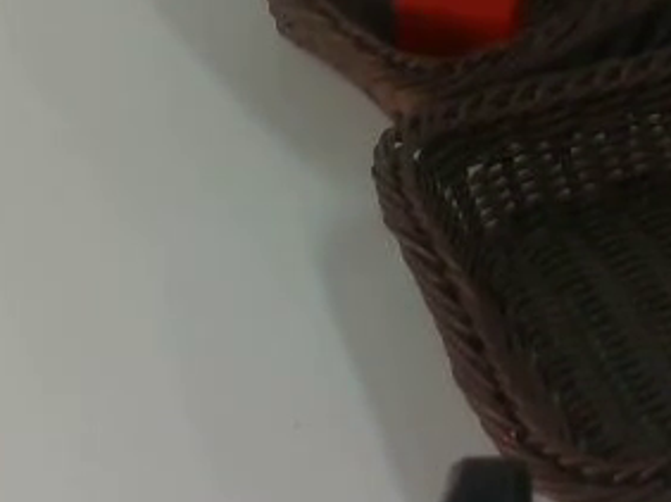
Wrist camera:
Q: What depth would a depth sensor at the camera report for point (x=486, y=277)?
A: 54.7 centimeters
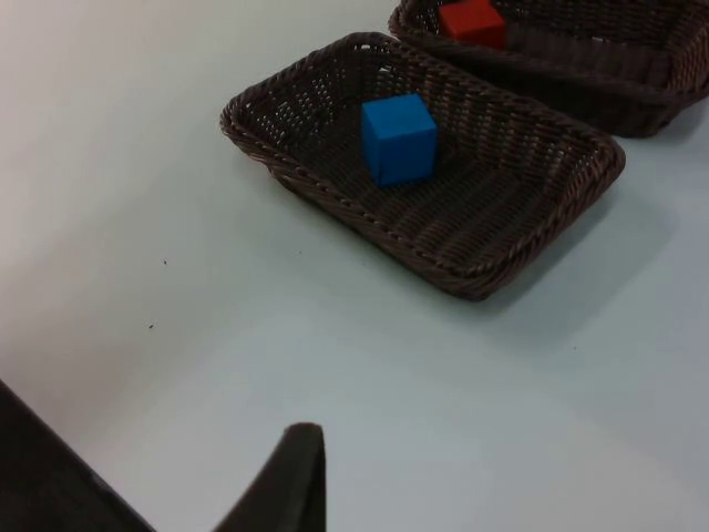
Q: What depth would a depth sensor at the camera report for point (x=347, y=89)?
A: 63.8 centimeters
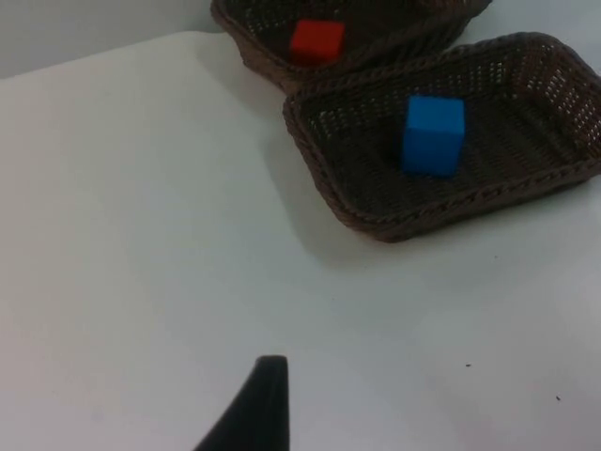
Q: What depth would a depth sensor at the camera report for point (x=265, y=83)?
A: 66.6 centimeters
